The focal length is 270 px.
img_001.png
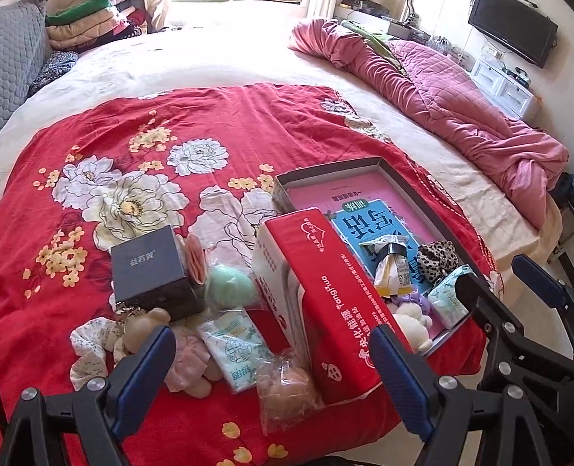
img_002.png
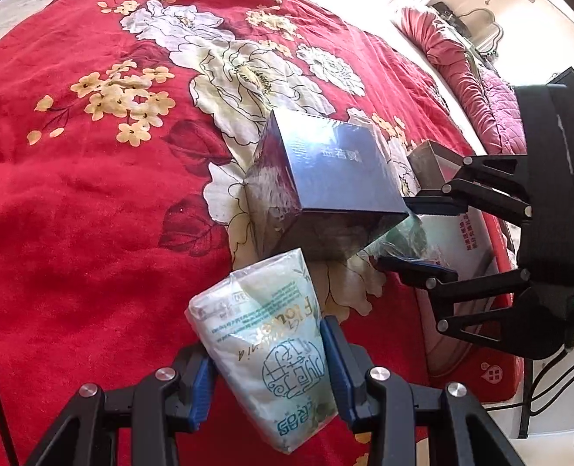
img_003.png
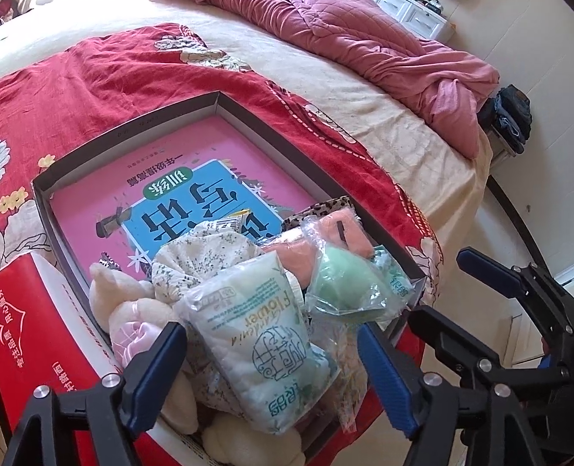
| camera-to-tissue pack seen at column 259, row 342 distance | 10.1 centimetres |
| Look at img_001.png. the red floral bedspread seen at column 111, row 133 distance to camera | 43.3 centimetres |
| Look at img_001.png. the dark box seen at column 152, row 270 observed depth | 22.6 centimetres |
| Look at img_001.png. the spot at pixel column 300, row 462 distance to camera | 19.6 centimetres |
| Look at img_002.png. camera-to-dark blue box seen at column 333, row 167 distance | 13.9 centimetres |
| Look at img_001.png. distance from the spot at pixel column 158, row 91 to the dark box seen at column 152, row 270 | 59.7 centimetres |
